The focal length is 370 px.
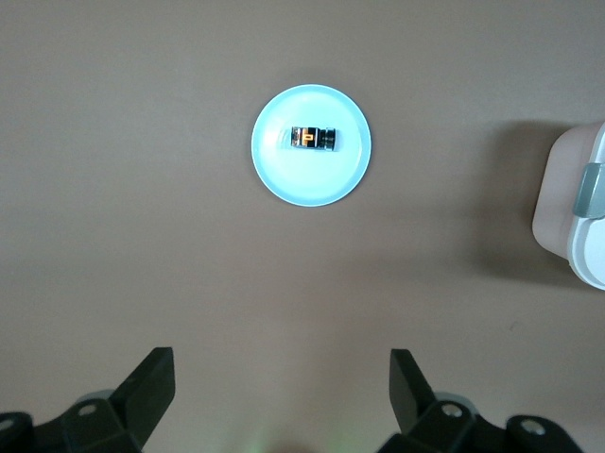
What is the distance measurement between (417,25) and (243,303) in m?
0.525

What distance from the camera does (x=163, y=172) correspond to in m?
0.604

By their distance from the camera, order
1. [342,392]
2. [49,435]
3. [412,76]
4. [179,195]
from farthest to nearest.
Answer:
[342,392], [179,195], [412,76], [49,435]

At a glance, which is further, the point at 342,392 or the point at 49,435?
the point at 342,392

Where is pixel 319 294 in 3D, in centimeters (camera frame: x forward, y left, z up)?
(63.1, -2.5, -11.1)

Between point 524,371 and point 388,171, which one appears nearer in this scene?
point 388,171

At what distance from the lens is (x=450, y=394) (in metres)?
0.654

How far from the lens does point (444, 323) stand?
630mm

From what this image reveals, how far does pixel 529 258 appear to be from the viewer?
60.3cm

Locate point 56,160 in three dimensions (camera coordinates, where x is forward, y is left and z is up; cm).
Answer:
(60.9, 41.8, 11.7)

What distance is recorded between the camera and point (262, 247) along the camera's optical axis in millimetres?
620

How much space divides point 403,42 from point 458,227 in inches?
11.94

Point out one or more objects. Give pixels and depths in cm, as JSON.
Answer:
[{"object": "orange switch", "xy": [314, 139], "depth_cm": 54.8}, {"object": "white lidded box", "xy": [573, 208], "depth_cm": 44.6}, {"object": "light blue plate", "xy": [312, 185], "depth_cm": 59.2}]

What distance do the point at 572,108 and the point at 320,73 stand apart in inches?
15.38

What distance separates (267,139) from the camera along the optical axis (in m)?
0.579

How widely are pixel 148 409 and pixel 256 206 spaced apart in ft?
1.616

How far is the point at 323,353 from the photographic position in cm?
65.0

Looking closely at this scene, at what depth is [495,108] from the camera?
0.563m
